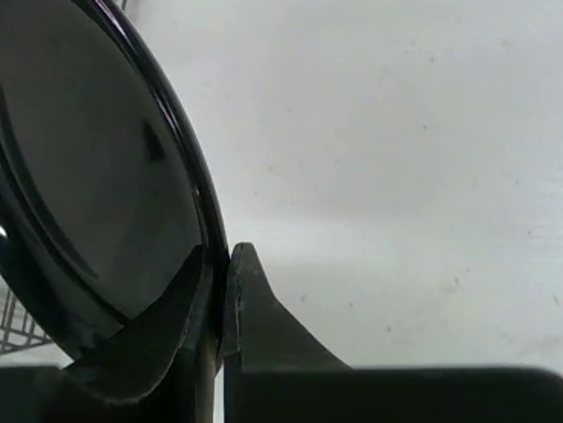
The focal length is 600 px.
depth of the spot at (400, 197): 37 centimeters
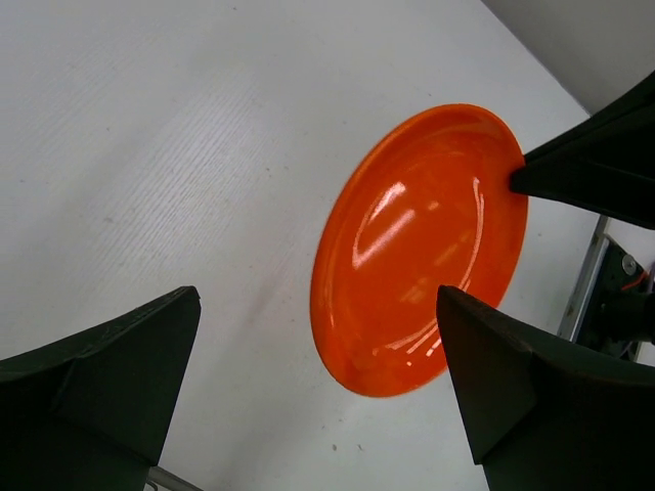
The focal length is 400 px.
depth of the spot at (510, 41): 53 centimeters
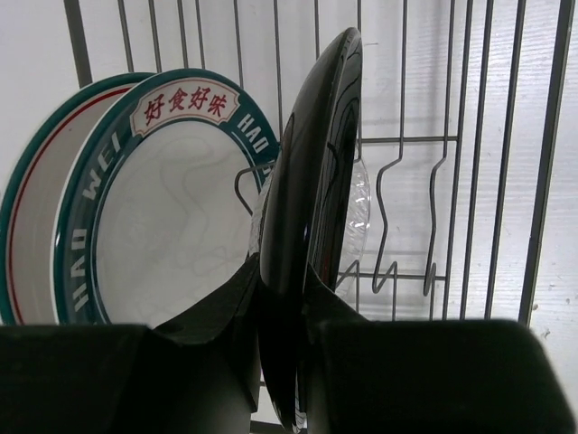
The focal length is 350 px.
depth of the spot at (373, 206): 30 centimeters
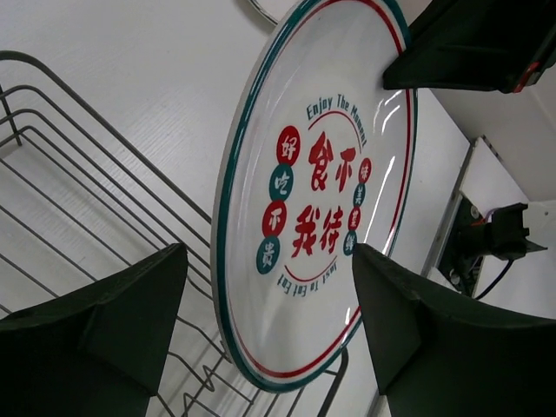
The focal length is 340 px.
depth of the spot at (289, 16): 11 centimeters
